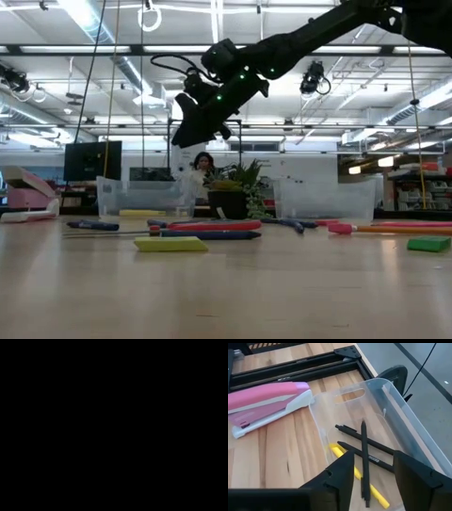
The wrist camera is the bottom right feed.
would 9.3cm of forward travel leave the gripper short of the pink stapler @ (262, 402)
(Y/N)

Y

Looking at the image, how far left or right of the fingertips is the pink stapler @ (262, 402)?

7.4in left

